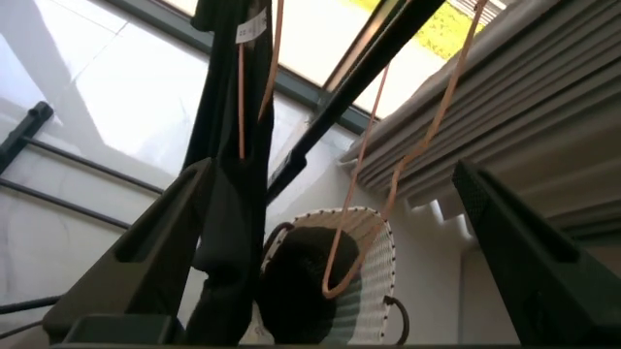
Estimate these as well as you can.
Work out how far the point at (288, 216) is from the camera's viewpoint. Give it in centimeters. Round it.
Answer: 118 centimeters
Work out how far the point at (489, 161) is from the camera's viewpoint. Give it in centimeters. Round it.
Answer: 95 centimeters
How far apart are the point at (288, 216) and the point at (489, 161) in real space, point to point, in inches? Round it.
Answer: 27 inches
